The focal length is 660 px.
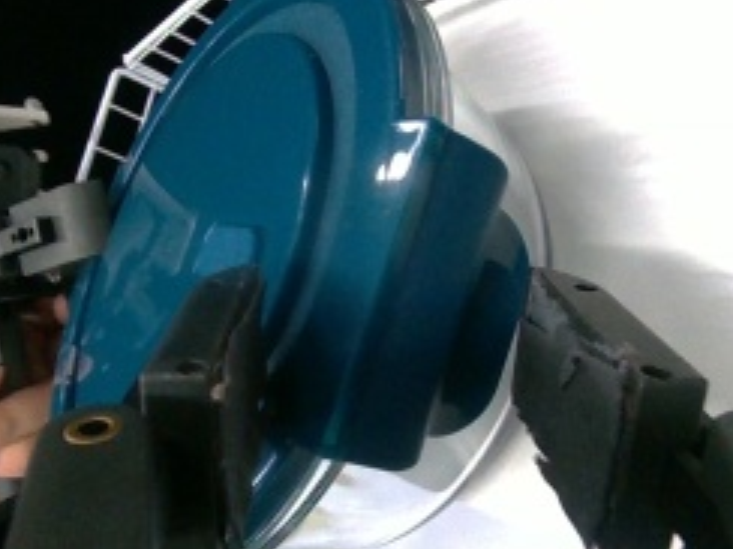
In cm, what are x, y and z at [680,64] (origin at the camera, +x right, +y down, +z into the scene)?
(17.4, -11.7, 37.6)

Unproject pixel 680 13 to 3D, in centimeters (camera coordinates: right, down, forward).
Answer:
(17.9, -15.0, 38.8)

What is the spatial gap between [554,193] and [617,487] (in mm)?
353

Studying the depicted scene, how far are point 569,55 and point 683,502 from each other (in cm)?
42.1

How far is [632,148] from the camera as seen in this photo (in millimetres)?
377

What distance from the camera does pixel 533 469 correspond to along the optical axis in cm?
36.6

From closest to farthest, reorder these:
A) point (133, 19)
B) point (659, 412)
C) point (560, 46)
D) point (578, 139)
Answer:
point (659, 412) → point (578, 139) → point (560, 46) → point (133, 19)

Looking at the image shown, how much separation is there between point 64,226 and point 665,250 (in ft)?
0.917

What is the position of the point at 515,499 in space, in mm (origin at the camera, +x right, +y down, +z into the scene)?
(83, 127, 369)

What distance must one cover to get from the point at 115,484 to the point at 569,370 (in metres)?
0.055

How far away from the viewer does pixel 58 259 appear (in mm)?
203

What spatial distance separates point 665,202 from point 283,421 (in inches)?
12.11

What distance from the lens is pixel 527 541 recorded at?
13.94 inches

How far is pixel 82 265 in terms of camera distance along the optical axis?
0.690 ft

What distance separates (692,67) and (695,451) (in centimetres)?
35.7

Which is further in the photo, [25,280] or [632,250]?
[632,250]

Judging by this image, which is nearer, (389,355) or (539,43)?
(389,355)

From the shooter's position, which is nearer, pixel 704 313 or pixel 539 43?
pixel 704 313

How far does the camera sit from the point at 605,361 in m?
0.075

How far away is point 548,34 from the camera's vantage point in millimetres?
462

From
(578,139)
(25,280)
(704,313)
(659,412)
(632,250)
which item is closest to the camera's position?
(659,412)

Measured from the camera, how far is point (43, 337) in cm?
26.6

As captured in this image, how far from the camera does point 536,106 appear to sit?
0.447 m
